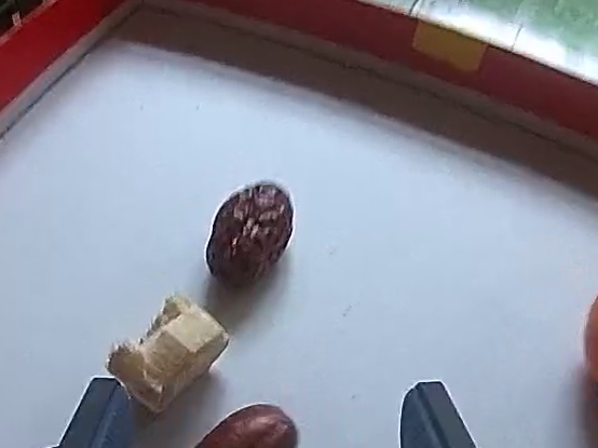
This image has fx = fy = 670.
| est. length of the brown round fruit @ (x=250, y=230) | 3 cm |
